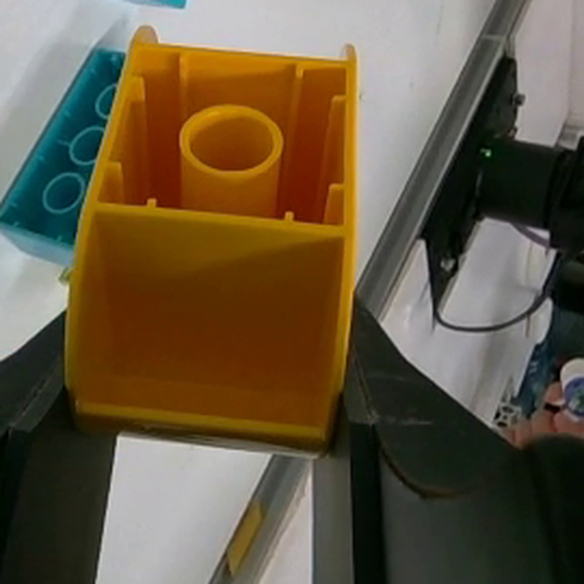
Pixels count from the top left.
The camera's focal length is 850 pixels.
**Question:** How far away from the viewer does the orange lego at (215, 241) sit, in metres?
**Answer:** 0.102 m

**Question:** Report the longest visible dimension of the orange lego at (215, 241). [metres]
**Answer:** 0.054 m

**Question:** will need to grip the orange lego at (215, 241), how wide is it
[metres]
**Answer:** 0.033 m

